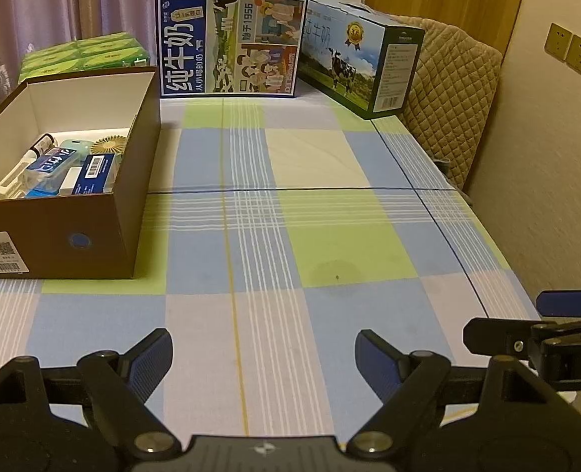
the spot at pixel x=480, y=277 observed depth = 44.1cm
the barcode at x=96, y=171 depth value = 38.8cm
table (x, y) = x=323, y=246
excess range of the spot at pixel x=467, y=245 relative to the spot at pixel x=11, y=392 = 41.6cm
green pack in view = Yes
